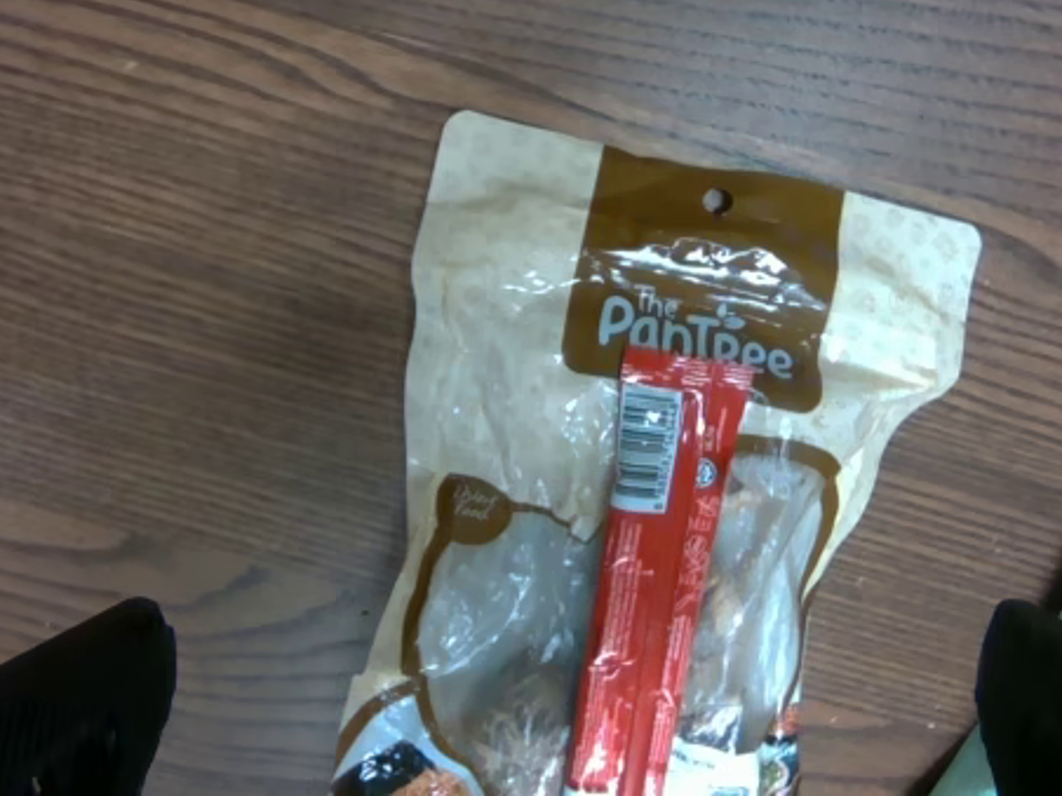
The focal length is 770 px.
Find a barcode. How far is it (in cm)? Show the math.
Position in the image: (652, 405)
Endpoints: (640, 513), (653, 389)
Size in pixels = √((653 - 640)² + (513 - 389)²) = 125 px
Physical size ≈ 3.2 cm
Depth = focal length × physical size / size in pixels = 770 × 3.2 / 125 = 19.7 cm
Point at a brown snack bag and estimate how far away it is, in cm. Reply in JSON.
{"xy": [595, 247], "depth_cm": 20.1}
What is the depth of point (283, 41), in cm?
20.8
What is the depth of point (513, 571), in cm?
22.2
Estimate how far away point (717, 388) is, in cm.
19.6
